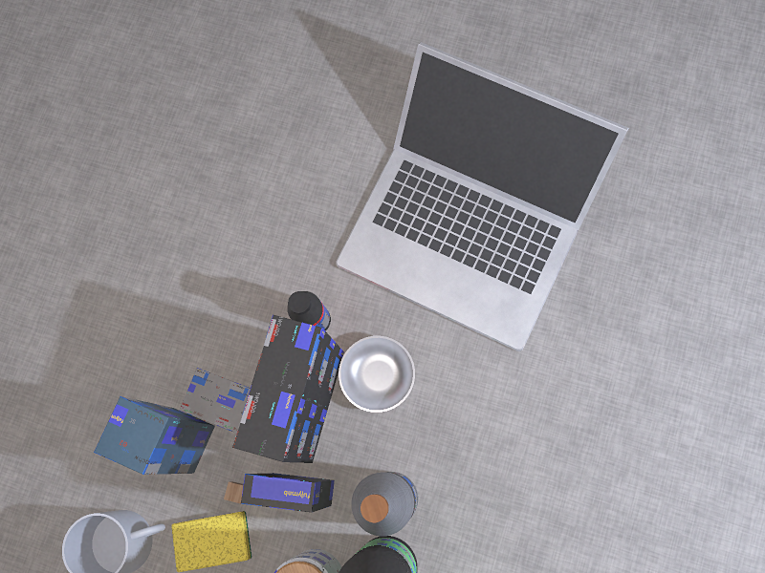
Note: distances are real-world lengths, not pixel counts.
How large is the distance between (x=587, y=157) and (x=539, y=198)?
0.107 m

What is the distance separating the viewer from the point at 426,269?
4.170 feet

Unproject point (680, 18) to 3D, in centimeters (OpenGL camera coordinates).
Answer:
(47.1, 42.5, -133.8)

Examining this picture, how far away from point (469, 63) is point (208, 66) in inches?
18.15

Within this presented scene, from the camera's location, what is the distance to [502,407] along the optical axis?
1.232 m

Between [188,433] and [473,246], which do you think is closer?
[188,433]

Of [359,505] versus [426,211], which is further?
[426,211]

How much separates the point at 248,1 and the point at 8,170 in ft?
1.573

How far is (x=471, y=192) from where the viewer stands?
4.232 ft

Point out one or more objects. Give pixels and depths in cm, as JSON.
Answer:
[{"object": "box", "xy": [290, 392], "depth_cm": 103.0}]

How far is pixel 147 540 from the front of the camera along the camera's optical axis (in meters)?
1.211

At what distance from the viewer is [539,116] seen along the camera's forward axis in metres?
1.167

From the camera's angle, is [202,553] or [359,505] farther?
[202,553]

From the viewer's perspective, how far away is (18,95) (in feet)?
4.583

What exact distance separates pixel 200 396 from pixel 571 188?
0.610 metres

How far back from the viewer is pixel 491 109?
119.2 cm

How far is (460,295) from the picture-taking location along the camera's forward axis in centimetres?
125.9

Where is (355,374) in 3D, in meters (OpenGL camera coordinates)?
(-0.040, -0.131, -1.252)
